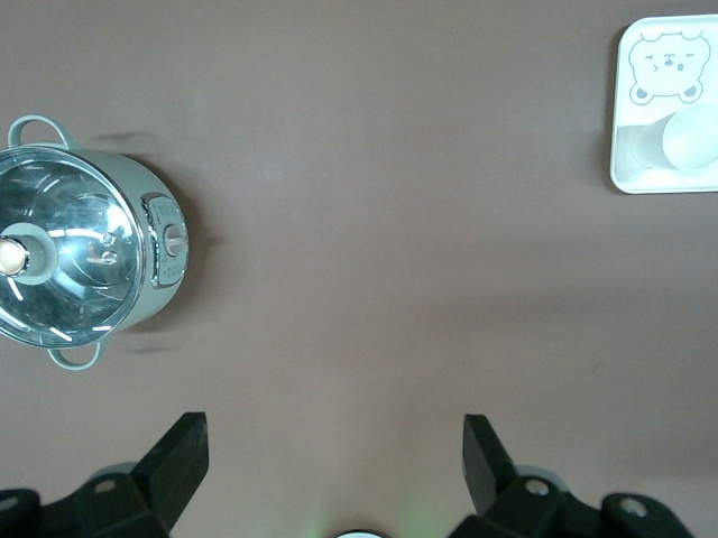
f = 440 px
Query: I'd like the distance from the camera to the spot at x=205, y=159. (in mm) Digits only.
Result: 614
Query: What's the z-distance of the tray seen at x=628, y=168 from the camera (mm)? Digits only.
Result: 586
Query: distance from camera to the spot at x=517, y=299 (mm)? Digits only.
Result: 630
